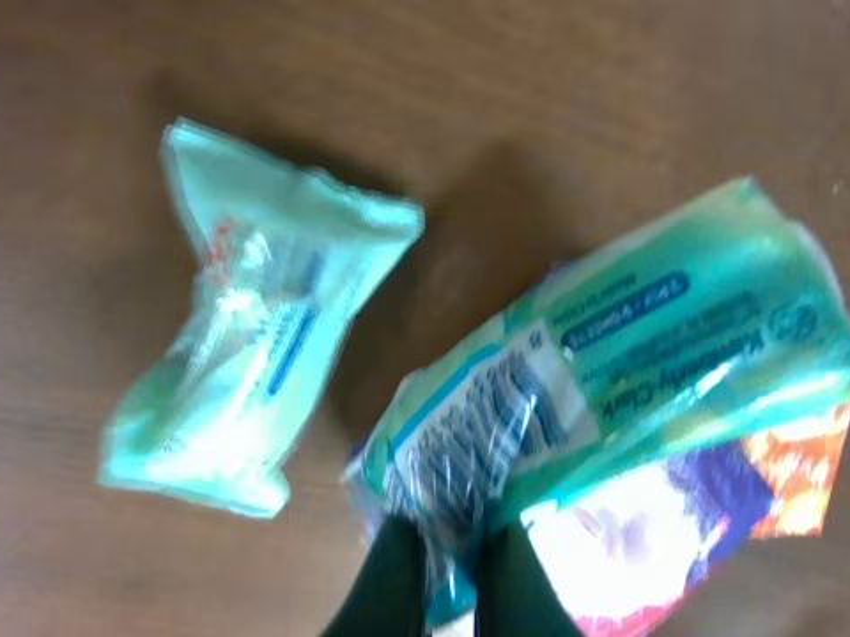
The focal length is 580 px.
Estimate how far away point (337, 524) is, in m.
0.247
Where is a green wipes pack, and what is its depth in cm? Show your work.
Pixel: (301, 239)
Edges: (179, 496), (297, 170)
Size in the image = √((297 - 179)² + (496 - 170)²) = 347 px
True size ≈ 11.6 cm
Distance = focal length × true size / size in the image = 580 × 11.6 / 347 = 19.4 cm
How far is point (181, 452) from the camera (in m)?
0.175
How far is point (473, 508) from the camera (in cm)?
8.0
